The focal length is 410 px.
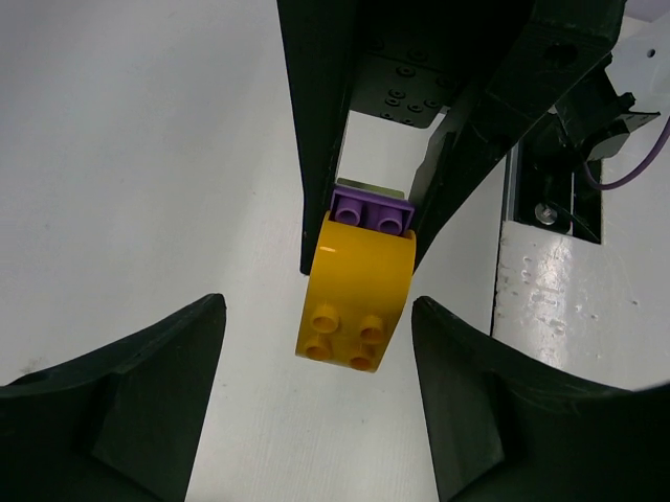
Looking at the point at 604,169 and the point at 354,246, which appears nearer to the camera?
the point at 354,246

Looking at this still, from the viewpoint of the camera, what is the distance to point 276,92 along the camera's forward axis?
498 millimetres

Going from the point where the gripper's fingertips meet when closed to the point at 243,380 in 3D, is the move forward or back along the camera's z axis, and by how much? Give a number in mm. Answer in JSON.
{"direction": "forward", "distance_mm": 249}

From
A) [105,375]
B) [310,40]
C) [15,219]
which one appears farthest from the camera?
[15,219]

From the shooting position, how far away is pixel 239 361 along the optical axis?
40.3cm

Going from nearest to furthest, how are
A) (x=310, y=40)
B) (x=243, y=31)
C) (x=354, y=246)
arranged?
(x=310, y=40), (x=354, y=246), (x=243, y=31)

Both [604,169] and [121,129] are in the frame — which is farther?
[604,169]

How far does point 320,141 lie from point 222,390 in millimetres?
323

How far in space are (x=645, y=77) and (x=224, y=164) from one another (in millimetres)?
411

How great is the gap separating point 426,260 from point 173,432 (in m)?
0.391

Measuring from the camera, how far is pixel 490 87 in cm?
11.2

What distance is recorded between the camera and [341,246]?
132 millimetres

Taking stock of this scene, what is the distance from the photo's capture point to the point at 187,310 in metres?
0.124

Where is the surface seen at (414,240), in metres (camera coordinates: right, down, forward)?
(0.028, -0.006, 0.137)

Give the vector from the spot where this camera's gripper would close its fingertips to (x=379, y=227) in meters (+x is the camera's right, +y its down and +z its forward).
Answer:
(0.024, -0.028, 0.003)

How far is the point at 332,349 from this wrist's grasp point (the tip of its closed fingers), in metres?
0.017

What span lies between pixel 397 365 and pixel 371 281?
0.318 metres

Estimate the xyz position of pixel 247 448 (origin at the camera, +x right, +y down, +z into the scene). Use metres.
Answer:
(-0.078, 0.179, 0.382)

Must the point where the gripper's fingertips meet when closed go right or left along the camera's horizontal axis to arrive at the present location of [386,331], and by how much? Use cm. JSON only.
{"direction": "right", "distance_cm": 2.4}

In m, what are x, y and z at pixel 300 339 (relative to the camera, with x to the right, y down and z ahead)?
(-0.010, 0.029, 0.144)

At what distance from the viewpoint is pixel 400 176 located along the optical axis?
48.8 cm

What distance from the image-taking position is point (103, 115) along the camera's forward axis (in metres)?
0.459

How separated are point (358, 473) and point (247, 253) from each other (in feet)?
0.803

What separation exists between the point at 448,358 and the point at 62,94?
532mm

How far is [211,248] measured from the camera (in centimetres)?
43.2

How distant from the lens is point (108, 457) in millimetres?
73

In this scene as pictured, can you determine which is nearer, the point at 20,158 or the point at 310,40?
the point at 310,40
